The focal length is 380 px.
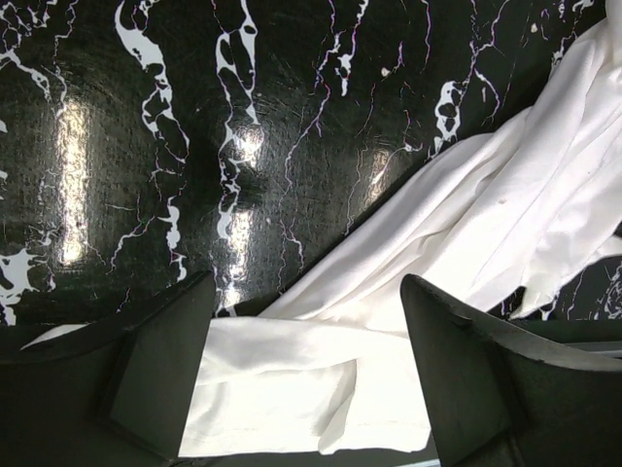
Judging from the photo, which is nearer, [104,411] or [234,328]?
[104,411]

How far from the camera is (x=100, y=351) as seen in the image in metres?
0.073

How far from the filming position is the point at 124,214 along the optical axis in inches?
9.27

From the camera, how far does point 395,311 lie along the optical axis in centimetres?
29.4

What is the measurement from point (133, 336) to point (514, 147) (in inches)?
11.88

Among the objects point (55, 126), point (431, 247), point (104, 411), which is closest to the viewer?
point (104, 411)

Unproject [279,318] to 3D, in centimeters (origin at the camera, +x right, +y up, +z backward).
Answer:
(-2.5, -6.0, -28.1)

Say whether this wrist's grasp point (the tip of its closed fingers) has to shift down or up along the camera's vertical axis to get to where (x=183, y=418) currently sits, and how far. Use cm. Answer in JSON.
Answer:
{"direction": "down", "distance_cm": 3.8}

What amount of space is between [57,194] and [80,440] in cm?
19.6

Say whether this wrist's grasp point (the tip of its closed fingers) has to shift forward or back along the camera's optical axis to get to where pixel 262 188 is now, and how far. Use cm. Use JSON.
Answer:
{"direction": "forward", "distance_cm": 11.1}

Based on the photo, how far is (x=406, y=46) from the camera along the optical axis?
0.872ft

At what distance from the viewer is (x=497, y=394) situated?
78mm

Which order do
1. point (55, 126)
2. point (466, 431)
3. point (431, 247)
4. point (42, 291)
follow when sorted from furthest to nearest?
point (431, 247) > point (42, 291) > point (55, 126) > point (466, 431)

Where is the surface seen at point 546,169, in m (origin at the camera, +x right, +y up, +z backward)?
(0.173, 0.050, -0.277)

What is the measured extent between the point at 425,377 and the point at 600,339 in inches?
18.12

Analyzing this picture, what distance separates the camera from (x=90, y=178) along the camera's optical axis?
8.79 inches

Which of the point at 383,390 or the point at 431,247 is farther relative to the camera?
the point at 383,390

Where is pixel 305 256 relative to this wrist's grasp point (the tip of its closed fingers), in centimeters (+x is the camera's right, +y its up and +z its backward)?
(-0.3, 0.5, -13.7)

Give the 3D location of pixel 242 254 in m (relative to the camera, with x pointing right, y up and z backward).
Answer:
(-0.050, -0.012, -0.269)

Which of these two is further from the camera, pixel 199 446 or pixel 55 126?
pixel 199 446

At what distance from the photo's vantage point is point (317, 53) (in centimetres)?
24.7

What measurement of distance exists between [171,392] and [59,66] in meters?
0.194

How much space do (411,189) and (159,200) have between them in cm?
18.3

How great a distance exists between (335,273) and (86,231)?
0.166 m

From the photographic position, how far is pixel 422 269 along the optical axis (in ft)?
0.929

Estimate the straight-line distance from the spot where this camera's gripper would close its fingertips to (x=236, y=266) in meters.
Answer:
0.131

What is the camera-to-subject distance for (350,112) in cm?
26.6
